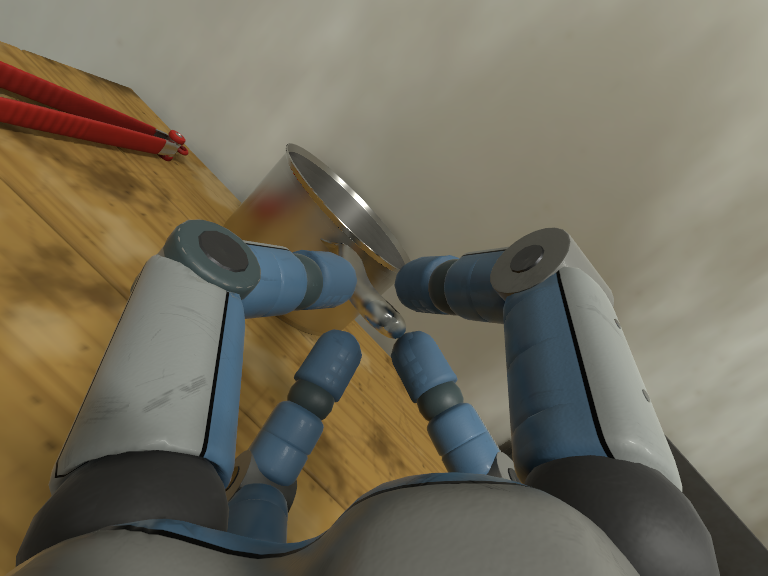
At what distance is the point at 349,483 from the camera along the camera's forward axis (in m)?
0.262

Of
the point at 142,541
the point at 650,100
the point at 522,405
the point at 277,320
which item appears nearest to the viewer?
the point at 142,541

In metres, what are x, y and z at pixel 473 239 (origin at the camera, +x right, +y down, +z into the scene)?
(0.114, -0.062, 0.460)

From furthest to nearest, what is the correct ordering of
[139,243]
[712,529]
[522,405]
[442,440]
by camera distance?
[712,529] → [139,243] → [442,440] → [522,405]

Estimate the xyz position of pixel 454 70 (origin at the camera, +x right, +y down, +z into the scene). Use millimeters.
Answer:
(82, -251, 417)

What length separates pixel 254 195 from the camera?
0.338 meters

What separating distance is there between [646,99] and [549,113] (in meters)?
0.102

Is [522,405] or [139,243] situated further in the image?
[139,243]

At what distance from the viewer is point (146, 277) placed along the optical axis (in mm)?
72

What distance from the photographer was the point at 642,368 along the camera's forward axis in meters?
0.473

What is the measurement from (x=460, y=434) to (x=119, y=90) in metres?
0.513

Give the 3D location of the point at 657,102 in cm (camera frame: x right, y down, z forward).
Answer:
(30.3, -20.5, 39.9)

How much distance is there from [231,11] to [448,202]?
13.65 inches

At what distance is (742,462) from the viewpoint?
0.486 metres

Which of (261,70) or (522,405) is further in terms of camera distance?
(261,70)

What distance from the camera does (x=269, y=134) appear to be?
46.1cm

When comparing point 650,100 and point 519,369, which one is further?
point 650,100

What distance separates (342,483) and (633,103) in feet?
1.590

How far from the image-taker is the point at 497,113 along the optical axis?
0.422 m

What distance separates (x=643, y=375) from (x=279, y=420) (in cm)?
51.5

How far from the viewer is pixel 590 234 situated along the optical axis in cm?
44.1

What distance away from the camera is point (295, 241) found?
1.011 feet

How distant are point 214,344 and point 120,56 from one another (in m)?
0.589
